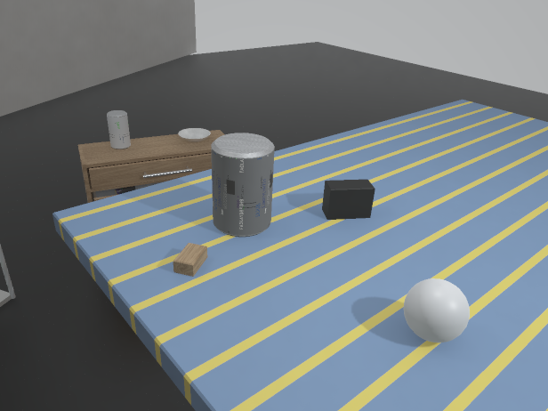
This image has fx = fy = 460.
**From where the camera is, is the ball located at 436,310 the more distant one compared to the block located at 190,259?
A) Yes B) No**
B) No

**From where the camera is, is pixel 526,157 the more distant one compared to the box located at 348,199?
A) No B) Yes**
B) Yes

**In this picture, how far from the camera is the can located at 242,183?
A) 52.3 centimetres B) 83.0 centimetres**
A) 52.3 centimetres

